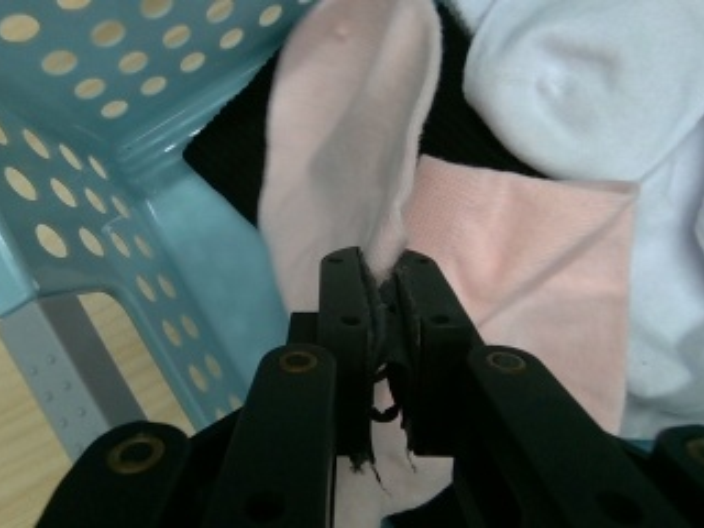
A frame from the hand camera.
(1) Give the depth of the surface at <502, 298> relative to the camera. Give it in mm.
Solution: 140 mm
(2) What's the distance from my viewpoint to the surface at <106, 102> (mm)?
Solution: 148 mm
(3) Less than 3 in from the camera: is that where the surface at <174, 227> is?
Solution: Nope
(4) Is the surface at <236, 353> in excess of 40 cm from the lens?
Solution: Nope
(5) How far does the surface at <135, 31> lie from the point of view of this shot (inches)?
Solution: 5.1 in
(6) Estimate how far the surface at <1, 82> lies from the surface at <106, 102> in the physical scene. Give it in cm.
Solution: 3.6 cm
